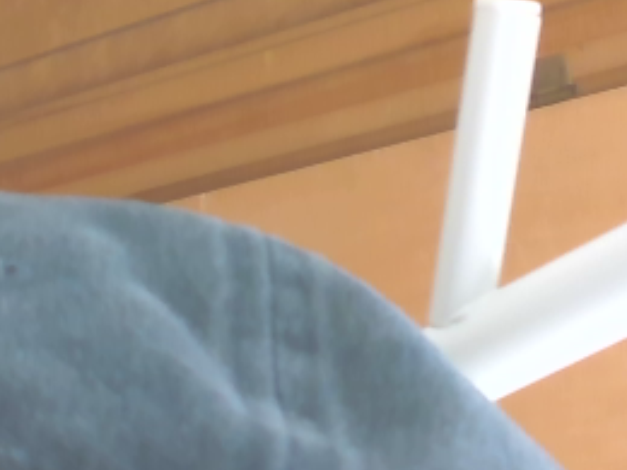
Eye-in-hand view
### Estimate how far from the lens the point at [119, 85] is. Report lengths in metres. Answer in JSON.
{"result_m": 1.68}

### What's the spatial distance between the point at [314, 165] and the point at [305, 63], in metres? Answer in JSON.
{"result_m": 0.13}

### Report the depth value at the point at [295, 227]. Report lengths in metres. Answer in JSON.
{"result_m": 1.53}

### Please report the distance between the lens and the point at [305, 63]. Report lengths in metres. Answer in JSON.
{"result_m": 1.60}

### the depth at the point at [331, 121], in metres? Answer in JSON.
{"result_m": 1.58}

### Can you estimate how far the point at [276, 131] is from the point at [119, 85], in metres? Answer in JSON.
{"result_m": 0.21}

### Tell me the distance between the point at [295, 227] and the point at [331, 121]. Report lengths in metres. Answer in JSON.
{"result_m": 0.13}

